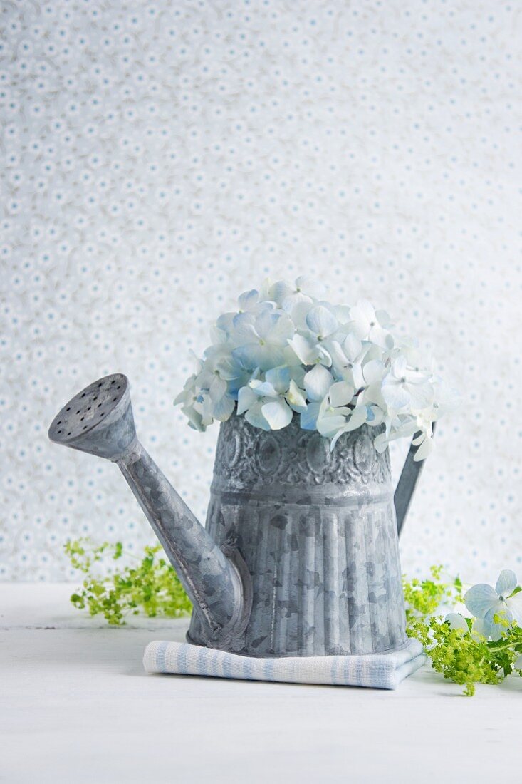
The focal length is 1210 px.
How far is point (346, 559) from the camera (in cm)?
78.1
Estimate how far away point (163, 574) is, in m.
1.01
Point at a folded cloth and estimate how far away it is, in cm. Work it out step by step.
Location: (289, 666)
Endpoints: (143, 661), (421, 666)
Span in pixels = √((421 - 143)² + (666 - 661)²) = 278 px
Physical span ≈ 17.5 cm
Depth = focal length × physical span / span in pixels = 1210 × 17.5 / 278 = 76.2 cm
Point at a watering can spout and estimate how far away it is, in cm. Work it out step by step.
Location: (157, 502)
Endpoints: (82, 392), (241, 627)
Span in pixels = √((241 - 82)² + (627 - 392)²) = 284 px
Physical span ≈ 17.7 cm
Depth = focal length × physical span / span in pixels = 1210 × 17.7 / 284 = 75.4 cm
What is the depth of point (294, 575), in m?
0.78
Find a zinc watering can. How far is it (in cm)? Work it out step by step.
Location: (268, 530)
Endpoints: (61, 410), (403, 609)
Span in pixels = √((403 - 61)² + (609 - 410)²) = 396 px
Physical span ≈ 25.4 cm
Depth = focal length × physical span / span in pixels = 1210 × 25.4 / 396 = 77.6 cm
